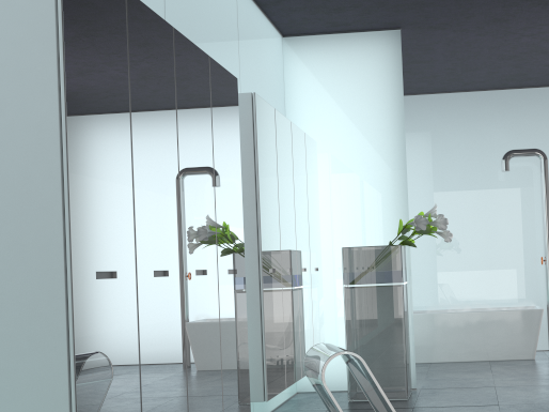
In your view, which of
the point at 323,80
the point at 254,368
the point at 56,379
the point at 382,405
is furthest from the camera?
the point at 323,80

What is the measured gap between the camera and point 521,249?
43.5 feet

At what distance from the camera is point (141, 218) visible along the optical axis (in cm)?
441

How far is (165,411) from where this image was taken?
4.57m

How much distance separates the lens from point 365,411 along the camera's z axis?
8.40 meters

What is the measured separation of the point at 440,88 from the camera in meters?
13.3

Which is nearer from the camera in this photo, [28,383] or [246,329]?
[28,383]

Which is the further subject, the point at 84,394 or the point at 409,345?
the point at 409,345

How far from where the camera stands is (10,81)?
3.72 metres

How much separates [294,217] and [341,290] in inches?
78.9

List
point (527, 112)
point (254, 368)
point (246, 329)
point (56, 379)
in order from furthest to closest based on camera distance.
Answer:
1. point (527, 112)
2. point (254, 368)
3. point (246, 329)
4. point (56, 379)

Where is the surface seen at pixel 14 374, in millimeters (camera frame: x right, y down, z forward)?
(-967, 630, 3650)

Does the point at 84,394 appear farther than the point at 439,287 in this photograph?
No

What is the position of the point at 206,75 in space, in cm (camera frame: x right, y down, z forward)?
(-39, -76, 564)

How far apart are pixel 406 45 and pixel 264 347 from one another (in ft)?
16.8

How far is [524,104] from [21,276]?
1086 centimetres

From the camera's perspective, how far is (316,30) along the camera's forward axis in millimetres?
10012

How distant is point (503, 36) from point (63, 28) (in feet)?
24.9

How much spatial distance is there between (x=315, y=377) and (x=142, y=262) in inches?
42.6

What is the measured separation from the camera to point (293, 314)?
7.86 metres

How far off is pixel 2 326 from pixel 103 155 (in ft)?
2.64

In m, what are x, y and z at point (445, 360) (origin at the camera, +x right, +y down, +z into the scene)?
(2.25, 2.02, 12.23)

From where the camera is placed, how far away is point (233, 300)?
5.95 meters
